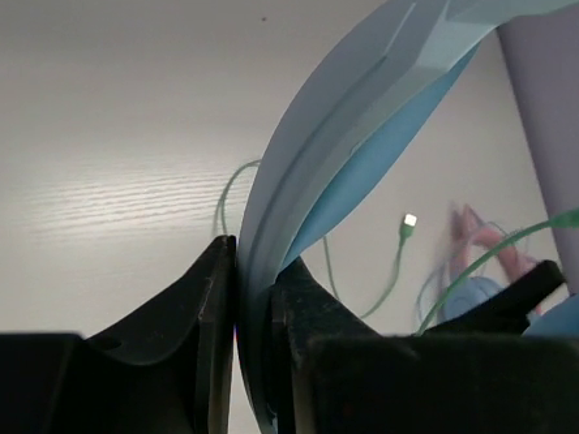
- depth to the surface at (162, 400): 55 millimetres.
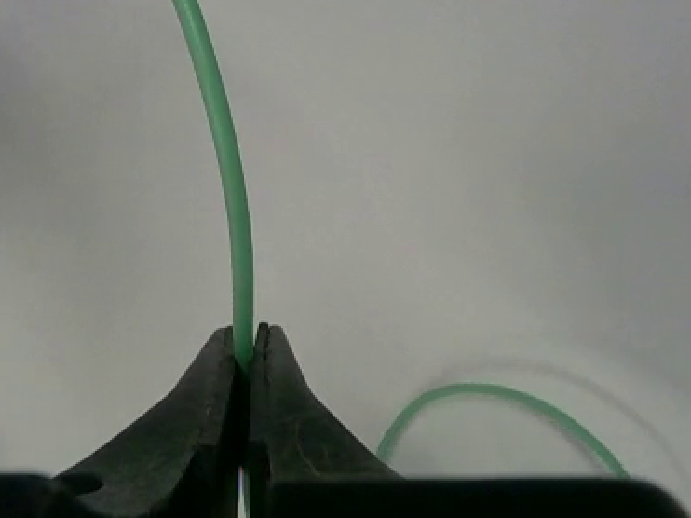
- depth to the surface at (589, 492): 34 millimetres.
